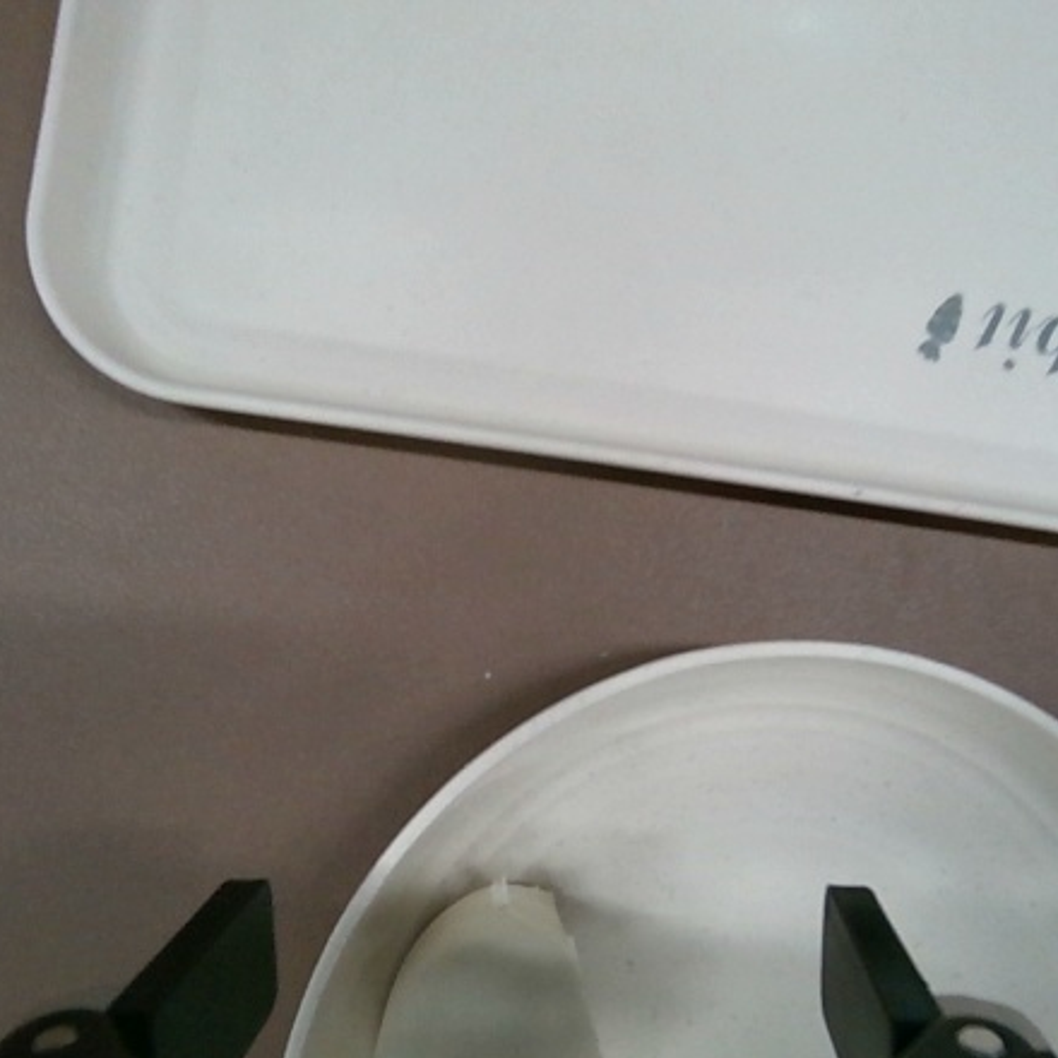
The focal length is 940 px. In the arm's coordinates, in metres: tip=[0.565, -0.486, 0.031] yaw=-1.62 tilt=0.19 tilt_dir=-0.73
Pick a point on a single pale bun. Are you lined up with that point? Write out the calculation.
Single pale bun: at (491, 1025)
Going straight down, the gripper lands at: (544, 920)
Error right in the image ≈ -0.010 m
Error up in the image ≈ -0.014 m
Image right, in the arm's axes = (cos(yaw), sin(yaw)) = (cos(-1.62), sin(-1.62)) = (-0.049, -0.999)
Image up, in the arm's axes = (-sin(yaw), cos(yaw)) = (0.999, -0.049)
Move = error right × image right + error up × image up = -0.010 × (-0.049, -0.999) + (-0.014) × (0.999, -0.049) = (-0.013, 0.011) m
Target = tip + move = (0.565, -0.486) + (-0.013, 0.011) = (0.552, -0.475) m
Distance to move = √((-0.013)² + 0.011²) = 0.017 m
Lined up (within 0.02 m)? 0.017 < 0.02, so yes
